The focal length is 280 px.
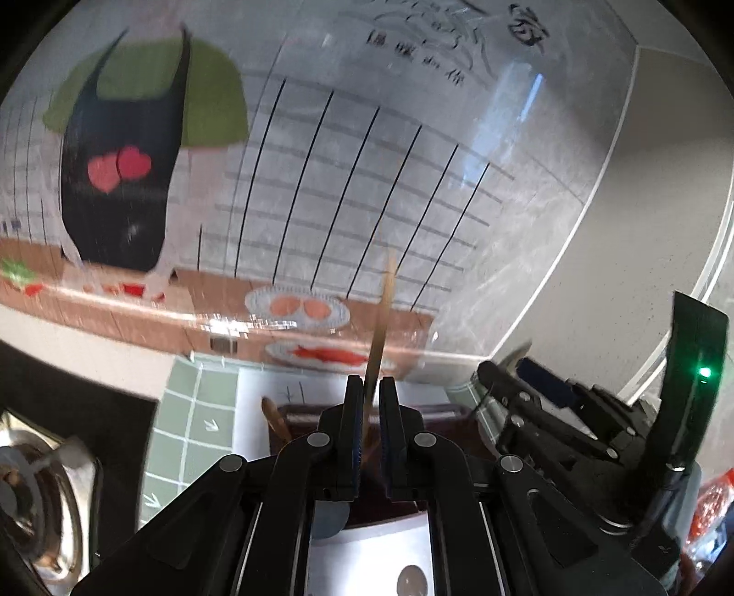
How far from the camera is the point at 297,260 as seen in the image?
0.27 m

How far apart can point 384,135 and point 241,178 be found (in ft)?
0.42

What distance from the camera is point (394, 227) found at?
264 mm

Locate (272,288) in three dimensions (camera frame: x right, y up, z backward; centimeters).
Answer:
(-9.8, 2.3, -27.8)

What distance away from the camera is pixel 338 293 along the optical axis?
0.30 meters

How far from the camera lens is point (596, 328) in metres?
0.27

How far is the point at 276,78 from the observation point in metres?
0.16

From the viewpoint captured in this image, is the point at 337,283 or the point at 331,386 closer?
the point at 337,283

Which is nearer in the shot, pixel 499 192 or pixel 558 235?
pixel 499 192

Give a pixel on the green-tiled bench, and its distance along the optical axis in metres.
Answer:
[193, 427], 0.228 metres

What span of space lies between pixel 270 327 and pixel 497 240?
0.910ft

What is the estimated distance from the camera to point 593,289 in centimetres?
27.4

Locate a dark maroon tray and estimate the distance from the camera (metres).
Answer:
(441, 409), 0.241 metres

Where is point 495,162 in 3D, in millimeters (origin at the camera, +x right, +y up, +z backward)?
(128, 149, -235)

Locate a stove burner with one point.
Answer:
(28, 495)

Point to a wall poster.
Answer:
(124,151)

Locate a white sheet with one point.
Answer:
(376, 560)

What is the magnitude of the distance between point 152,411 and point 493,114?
1.476 ft

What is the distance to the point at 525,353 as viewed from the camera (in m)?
0.37

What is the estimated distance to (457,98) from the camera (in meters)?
0.19

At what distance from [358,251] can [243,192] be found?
0.405 ft

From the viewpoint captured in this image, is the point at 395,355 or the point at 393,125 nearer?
the point at 393,125

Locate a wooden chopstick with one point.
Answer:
[383, 312]
